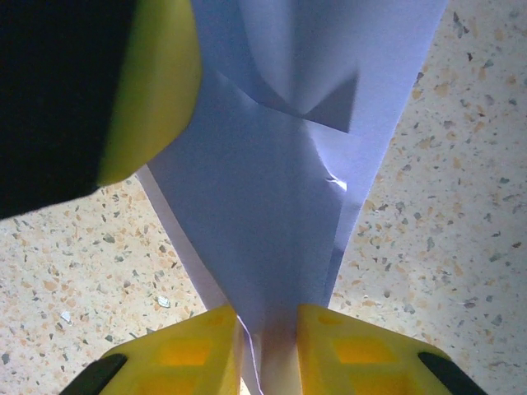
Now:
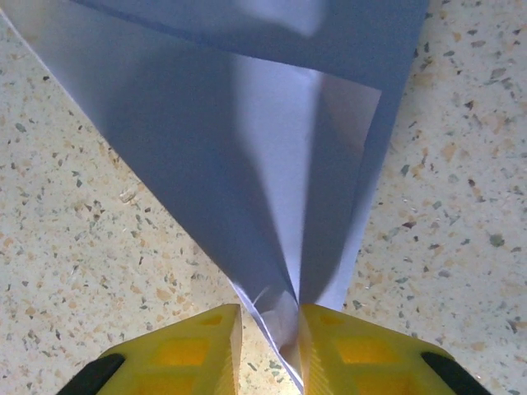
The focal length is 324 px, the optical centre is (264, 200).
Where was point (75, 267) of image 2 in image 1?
out of view
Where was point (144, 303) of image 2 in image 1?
[35, 295]
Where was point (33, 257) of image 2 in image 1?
out of view
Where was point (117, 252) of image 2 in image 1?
[4, 254]
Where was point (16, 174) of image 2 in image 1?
out of view
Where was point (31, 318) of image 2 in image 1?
out of view
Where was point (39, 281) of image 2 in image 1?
out of view
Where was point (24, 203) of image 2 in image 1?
out of view
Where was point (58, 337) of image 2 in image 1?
out of view
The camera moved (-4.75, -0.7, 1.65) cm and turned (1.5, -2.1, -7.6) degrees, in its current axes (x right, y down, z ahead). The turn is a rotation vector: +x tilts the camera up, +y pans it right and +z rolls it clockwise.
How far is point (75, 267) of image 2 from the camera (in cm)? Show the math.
Match in image 1: out of view, so can't triangulate
Depth ≈ 11.4 cm
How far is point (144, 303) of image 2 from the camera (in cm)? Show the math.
Match in image 1: (35, 295)
Lens distortion: small
Corrected for the turn = (35, 295) rotated by (-1.5, 2.1, 7.6) degrees = (40, 272)
Disparity in x = 40 - 144 = -104 px
Pixels from centre = 40 - 264 = -224 px
Depth = (focal length × move right - pixels from centre × move ahead) / disparity = (324 × (-4.75) - (-224) × 1.65) / (-104) = (-1539 - (-369.6)) / (-104) = -1169.4 / (-104) = 11.2 cm
